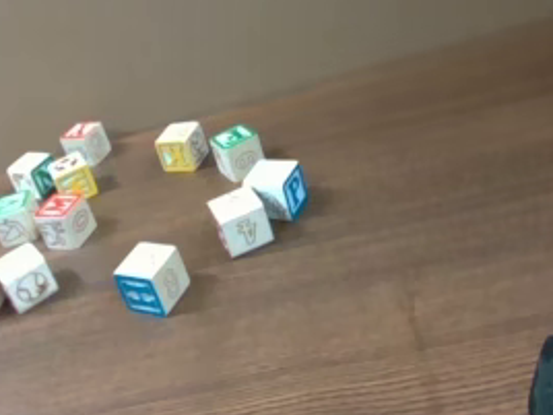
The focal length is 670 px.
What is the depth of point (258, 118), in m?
0.595
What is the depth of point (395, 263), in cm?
37.7
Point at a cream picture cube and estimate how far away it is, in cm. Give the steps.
Pixel: (21, 269)
Endpoints: (10, 253), (40, 303)
Size in the image = sqrt((40 - 10)^2 + (303 - 253)^2) = 58 px
Actual size: about 3.8 cm
Depth = focal length * actual size / size in the image = 670 * 3.8 / 58 = 43.9 cm
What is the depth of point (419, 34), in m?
0.610
